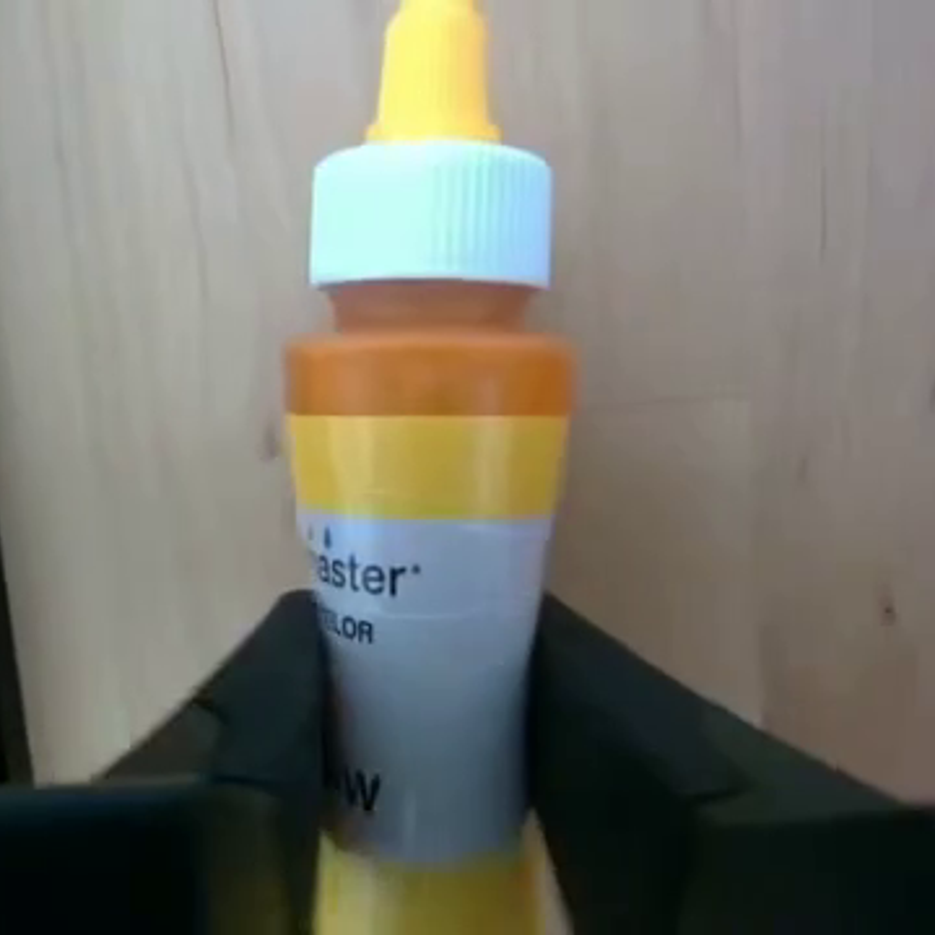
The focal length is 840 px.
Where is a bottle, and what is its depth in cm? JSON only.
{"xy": [427, 390], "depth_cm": 7.7}
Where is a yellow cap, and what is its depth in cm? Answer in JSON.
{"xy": [432, 92], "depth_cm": 8.3}
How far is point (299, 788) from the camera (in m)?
0.07
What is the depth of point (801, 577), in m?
0.11
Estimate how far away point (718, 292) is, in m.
0.10
